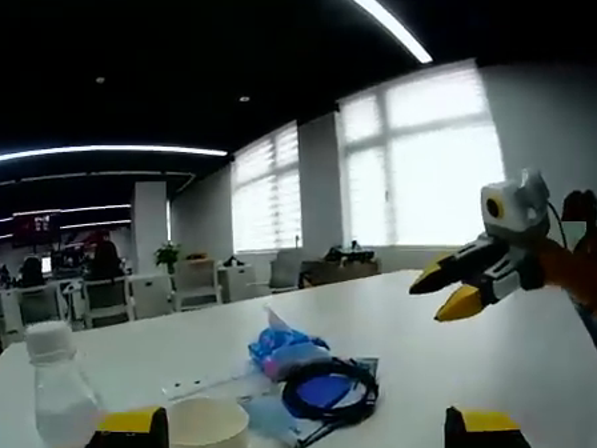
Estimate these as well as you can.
- If you measured straight from point 145,367 to point 431,394 with a ruler, what would you get?
(A) 0.7 feet
(B) 1.1 feet
(C) 0.5 feet
(D) 1.7 feet
- D
- Is the distance from the camera to point 145,367 greater than the distance to point 397,258?
(A) No
(B) Yes
- A
- What's the distance from my viewpoint to point 148,292?
(A) 6.0 feet
(B) 9.3 feet
- B
- Where along the depth axis is point 204,175, counting from the camera?
(A) 4.8 feet
(B) 19.5 feet
(C) 9.7 feet
(D) 39.4 feet
- B
- How far into the scene is point 159,291, counting from the camera?
(A) 9.5 feet
(B) 4.8 feet
- A
- Point 431,394 — depth?
(A) 1.0 feet
(B) 1.8 feet
(C) 6.1 feet
(D) 3.3 feet
- A
- Give me the range from the camera to point 337,396.
(A) 1.0 feet
(B) 0.7 feet
- A
